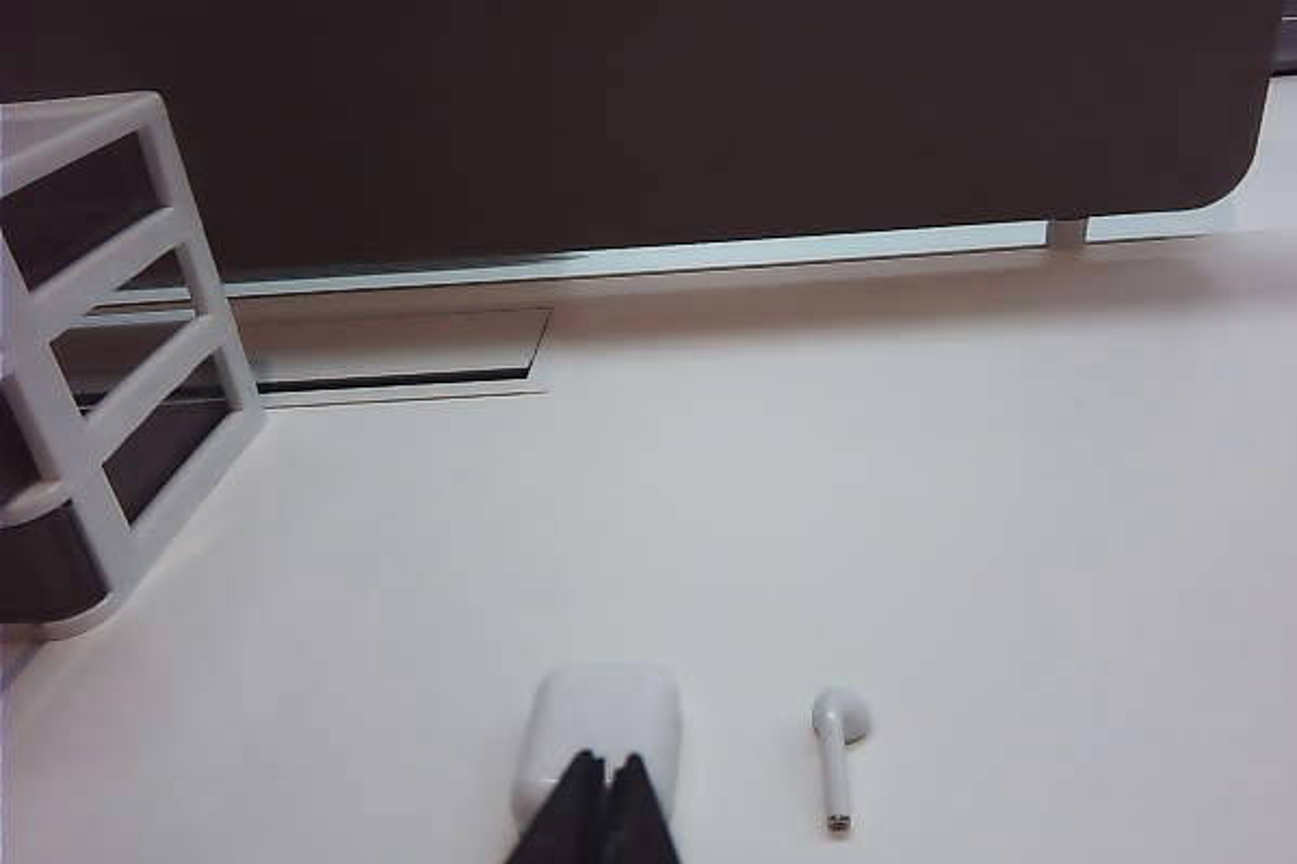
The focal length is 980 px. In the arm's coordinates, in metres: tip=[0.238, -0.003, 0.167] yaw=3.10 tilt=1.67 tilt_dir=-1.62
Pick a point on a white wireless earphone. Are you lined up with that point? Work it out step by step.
White wireless earphone: pixel (839, 709)
Where the gripper would land if it went straight down: below the image
Error right in the image ≈ 0.039 m
Error up in the image ≈ 0.155 m
Image right, in the arm's axes = (cos(yaw), sin(yaw)) = (cos(3.10), sin(3.10)) = (-0.999, 0.042)
Image up, in the arm's axes = (-sin(yaw), cos(yaw)) = (-0.042, -0.999)
Move = error right × image right + error up × image up = 0.039 × (-0.999, 0.042) + 0.155 × (-0.042, -0.999) = (-0.045, -0.153) m
New position = tip + move = (0.238, -0.003) + (-0.045, -0.153) = (0.193, -0.156) m
Distance to move = √((-0.045)² + (-0.153)²) = 0.159 m
Lined up (within 0.02 m)? 0.159 ≥ 0.02, so no
